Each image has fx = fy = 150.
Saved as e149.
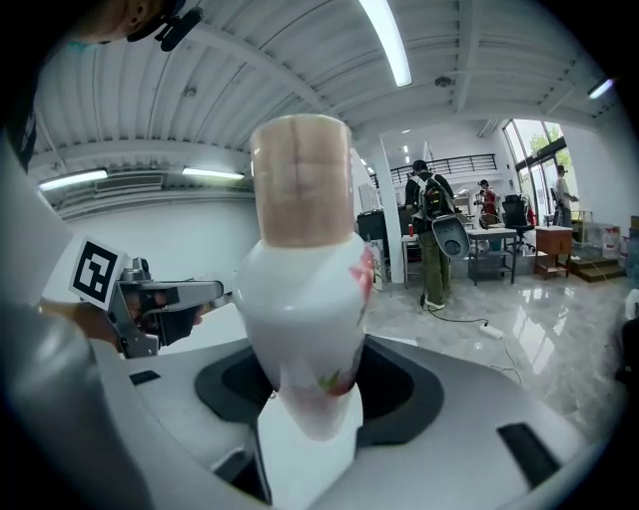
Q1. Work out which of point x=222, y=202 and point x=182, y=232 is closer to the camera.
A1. Point x=182, y=232, it seems.

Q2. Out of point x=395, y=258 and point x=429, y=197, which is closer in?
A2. Point x=429, y=197 is closest.

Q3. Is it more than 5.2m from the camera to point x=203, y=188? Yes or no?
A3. no

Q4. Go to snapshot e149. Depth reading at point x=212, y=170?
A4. Somewhere near 1.93m.

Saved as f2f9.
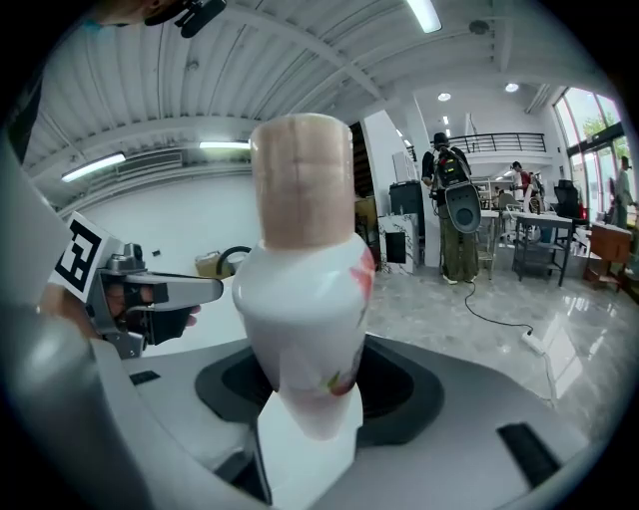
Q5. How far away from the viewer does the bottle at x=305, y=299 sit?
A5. About 0.04m.

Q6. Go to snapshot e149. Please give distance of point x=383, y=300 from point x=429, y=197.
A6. ~1.44m

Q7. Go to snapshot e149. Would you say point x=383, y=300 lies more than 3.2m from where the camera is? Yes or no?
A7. no

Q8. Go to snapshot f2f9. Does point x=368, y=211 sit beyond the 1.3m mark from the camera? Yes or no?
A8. yes

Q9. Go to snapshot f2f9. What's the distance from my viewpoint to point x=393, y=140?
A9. I'd estimate 2.93m.

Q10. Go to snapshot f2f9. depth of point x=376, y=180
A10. Approximately 2.35m.

